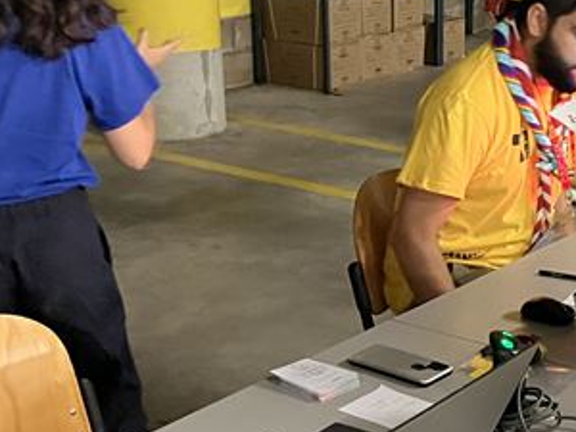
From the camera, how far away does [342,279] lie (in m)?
4.83

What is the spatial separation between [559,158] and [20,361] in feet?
4.40

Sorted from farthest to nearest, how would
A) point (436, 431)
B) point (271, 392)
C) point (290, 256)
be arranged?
point (290, 256)
point (271, 392)
point (436, 431)

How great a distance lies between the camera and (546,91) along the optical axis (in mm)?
2799

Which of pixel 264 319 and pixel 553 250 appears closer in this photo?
pixel 553 250

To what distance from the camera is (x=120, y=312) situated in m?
2.73

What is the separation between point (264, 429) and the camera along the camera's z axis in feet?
6.53

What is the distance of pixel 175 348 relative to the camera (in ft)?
14.0

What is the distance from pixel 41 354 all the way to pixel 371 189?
978 mm

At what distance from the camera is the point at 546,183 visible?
292 centimetres

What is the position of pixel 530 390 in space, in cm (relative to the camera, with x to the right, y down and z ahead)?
(40, 29, 203)

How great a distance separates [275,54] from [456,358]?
642 centimetres

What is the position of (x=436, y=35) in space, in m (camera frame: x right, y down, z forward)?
(1.10, -1.33, 9.18)

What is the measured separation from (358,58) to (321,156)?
196 cm

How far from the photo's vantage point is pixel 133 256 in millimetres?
5221

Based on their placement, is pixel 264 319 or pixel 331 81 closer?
pixel 264 319

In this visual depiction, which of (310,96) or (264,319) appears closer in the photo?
(264,319)

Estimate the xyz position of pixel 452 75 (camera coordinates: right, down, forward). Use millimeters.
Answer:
(359, -308, 2725)

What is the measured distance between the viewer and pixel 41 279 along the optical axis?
259cm

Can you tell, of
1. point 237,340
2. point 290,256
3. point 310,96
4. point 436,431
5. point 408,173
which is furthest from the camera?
point 310,96

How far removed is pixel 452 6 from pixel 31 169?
7925 millimetres

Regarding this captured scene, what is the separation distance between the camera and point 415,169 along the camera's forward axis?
2.68m

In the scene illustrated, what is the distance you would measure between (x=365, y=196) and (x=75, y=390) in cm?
94
